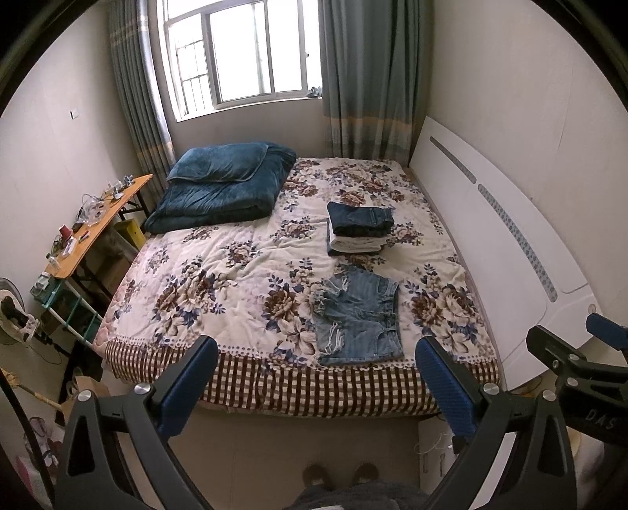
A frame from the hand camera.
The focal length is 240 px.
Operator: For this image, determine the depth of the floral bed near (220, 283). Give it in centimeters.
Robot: 102 cm
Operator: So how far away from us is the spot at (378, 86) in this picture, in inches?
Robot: 58 in
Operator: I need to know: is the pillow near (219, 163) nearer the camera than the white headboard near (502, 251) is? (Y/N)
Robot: N
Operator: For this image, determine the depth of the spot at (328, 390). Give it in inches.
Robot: 27 in
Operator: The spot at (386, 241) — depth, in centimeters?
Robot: 118 cm
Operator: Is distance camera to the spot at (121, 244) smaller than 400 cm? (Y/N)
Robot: Y
